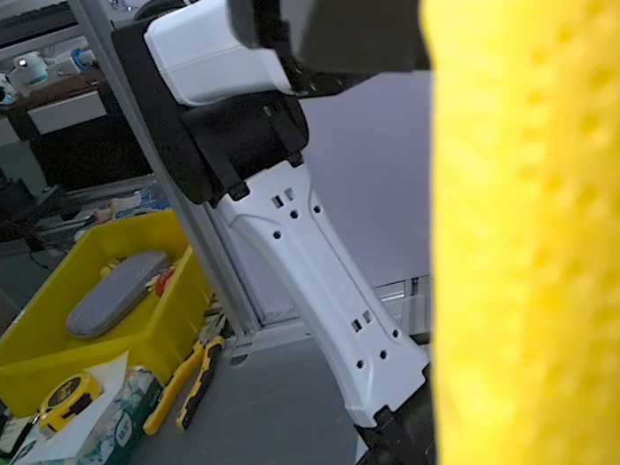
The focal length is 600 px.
Taking depth into account, the spot at pixel column 184, row 177 and the spot at pixel column 360, row 301 are 0.146 meters apart.
The spot at pixel column 360, row 301 is at a depth of 0.471 meters.
Between the spot at pixel column 184, row 177 and the spot at pixel column 222, row 442, the one more in the foreground is the spot at pixel column 184, row 177.
From where the picture was taken, the spot at pixel column 373, row 436 is about 0.473 meters away.
In the real scene, the spot at pixel column 222, row 442 and the spot at pixel column 373, row 436 are separated by 0.308 meters, point to point.
The range from the camera to the spot at pixel column 50, row 299 is 0.980 meters.
The spot at pixel column 50, row 299 and the spot at pixel column 207, row 266 are 0.257 meters apart.
